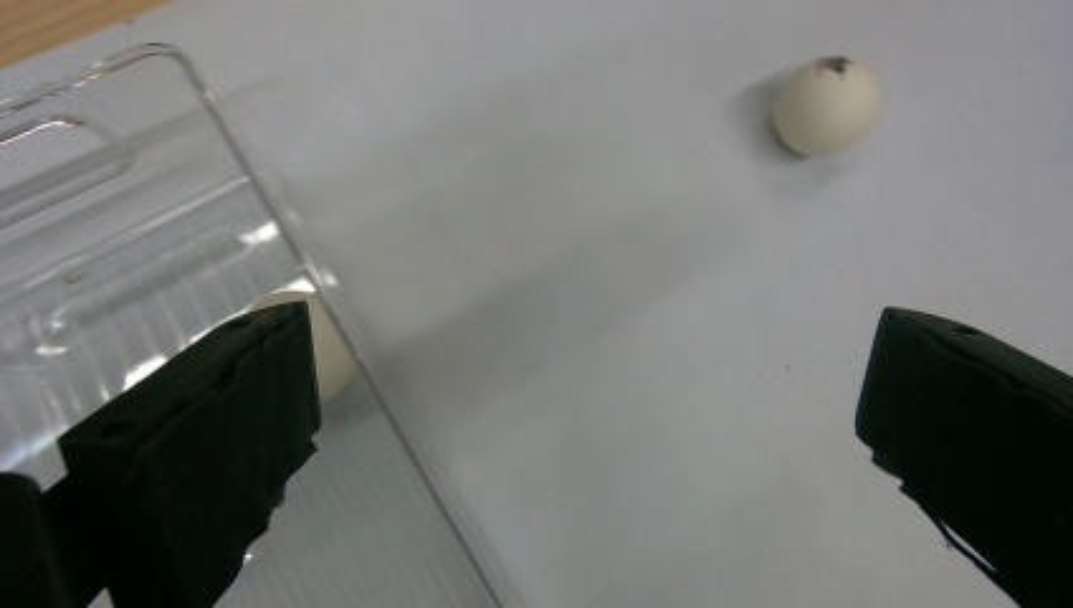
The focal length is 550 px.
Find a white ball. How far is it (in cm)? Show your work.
Position in the image: (828, 97)
Edge pixels: (827, 59), (827, 153)
Size in the image = 153 - 59 = 94 px
True size ≈ 3.6 cm
Depth = focal length × true size / size in the image = 550 × 3.6 / 94 = 21.1 cm
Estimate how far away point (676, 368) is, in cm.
22.1
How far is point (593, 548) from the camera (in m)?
0.206
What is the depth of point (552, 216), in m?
0.227
